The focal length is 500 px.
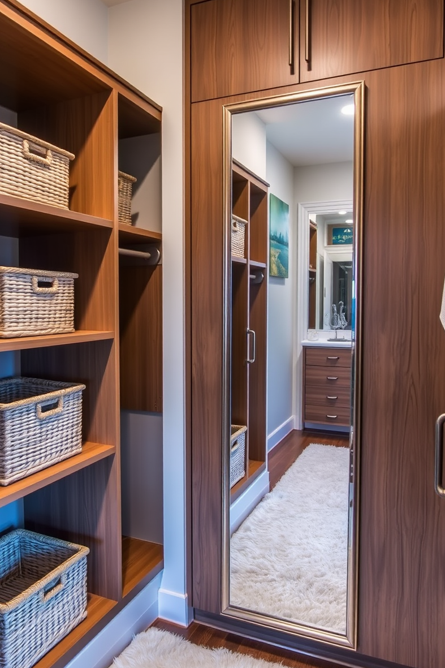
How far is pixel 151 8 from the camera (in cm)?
198

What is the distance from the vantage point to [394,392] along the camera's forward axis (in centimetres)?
173

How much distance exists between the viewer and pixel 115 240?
1.72 meters

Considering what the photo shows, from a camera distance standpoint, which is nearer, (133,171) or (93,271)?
(93,271)

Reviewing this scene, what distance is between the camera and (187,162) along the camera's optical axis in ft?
6.45

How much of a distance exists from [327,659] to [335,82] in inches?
81.8

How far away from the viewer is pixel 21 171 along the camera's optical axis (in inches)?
55.7

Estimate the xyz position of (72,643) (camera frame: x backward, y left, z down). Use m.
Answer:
(-1.56, 0.48, 0.99)

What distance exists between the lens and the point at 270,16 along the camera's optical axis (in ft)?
6.01

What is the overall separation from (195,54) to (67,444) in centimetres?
154

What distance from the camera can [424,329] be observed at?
168 cm

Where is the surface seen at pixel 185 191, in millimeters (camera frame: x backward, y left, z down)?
(-1973, 149, -562)

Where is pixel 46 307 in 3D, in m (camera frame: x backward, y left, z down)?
(-1.54, 0.55, -0.08)

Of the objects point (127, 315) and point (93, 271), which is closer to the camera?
point (93, 271)

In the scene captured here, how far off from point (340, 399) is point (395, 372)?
0.22 metres

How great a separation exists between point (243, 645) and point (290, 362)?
1.11 m

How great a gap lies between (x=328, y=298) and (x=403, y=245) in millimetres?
301

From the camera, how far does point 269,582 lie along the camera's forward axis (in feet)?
6.41

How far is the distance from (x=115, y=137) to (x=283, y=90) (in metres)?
0.63

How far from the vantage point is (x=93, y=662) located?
5.44 ft
